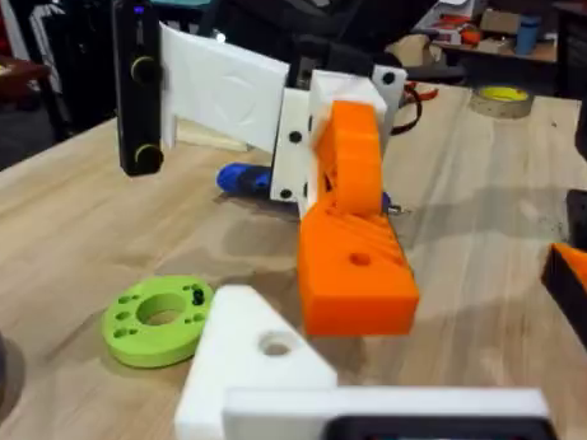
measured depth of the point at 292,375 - 12.8cm.
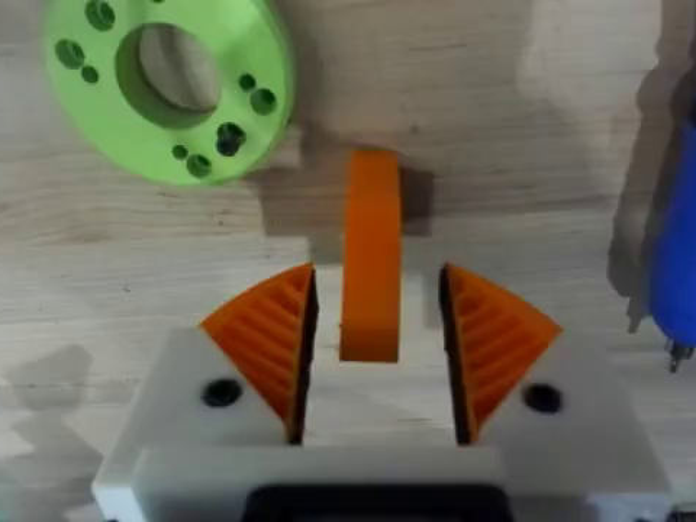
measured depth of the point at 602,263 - 25.2cm.
